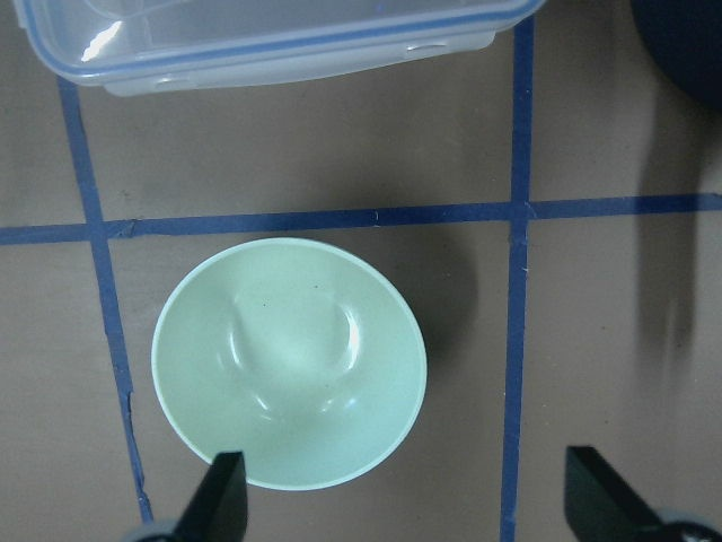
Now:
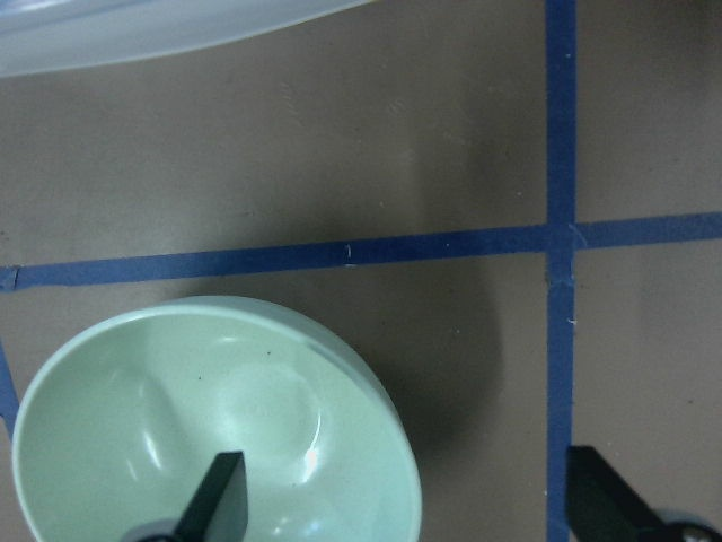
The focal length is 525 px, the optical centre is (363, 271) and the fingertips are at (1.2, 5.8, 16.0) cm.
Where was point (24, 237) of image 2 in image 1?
[142, 198]
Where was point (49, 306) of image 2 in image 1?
[155, 250]
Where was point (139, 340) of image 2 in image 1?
[235, 271]
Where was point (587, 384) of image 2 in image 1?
[534, 314]
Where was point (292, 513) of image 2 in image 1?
[325, 405]
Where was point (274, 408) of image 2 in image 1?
[316, 328]
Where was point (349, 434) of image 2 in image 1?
[371, 344]
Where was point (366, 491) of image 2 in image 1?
[383, 382]
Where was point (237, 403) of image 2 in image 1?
[289, 325]
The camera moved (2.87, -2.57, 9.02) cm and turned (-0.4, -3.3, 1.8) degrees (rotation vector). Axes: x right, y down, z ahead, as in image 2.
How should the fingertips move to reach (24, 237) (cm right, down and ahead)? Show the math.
Match in image 1: (142, 198)
Lens distortion: small
With the camera's turn undone = (142, 198) rotated by (0.4, 3.3, -1.8) degrees = (174, 202)
Shift in x = 174 − 24 = 150 px
Pixels from centre = 174 − 363 = -189 px
Depth = (focal length × move right − pixels from centre × move ahead) / shift = (525 × 2.87 − (-189) × 9.02) / 150 = (1506.75 − (-1704.78)) / 150 = 3211.53 / 150 = 21.4 cm
Right of the camera = (x − centre x) × depth / focal length = (24 − 363) × 21.4 / 525 = -13.8 cm
Down from the camera = (y − centre y) × depth / focal length = (237 − 271) × 21.4 / 525 = -1.4 cm
Offset = (right, down, depth) − fingertips = (-13.8, -1.4, 21.4) − (1.2, 5.8, 16.0) = (-15.0, -7.2, 5.4) cm
If I closed now, would that point be between the fingertips? no
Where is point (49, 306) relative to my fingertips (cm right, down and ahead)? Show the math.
Match in image 1: (155, 250)
Lens distortion: small
With the camera's turn undone = (155, 250) rotated by (0.4, 3.3, -1.8) degrees = (189, 253)
Shift in x = 189 − 49 = 140 px
Pixels from centre = 189 − 363 = -174 px
Depth = (focal length × move right − pixels from centre × move ahead) / shift = (525 × 2.87 − (-174) × 9.02) / 140 = (1506.75 − (-1569.48)) / 140 = 3076.23 / 140 = 22.0 cm
Right of the camera = (x − centre x) × depth / focal length = (49 − 363) × 22.0 / 525 = -13.2 cm
Down from the camera = (y − centre y) × depth / focal length = (306 − 271) × 22.0 / 525 = 1.5 cm
Offset = (right, down, depth) − fingertips = (-13.2, 1.5, 22.0) − (1.2, 5.8, 16.0) = (-14.4, -4.3, 6.0) cm
If I closed now, would that point be between the fingertips? no
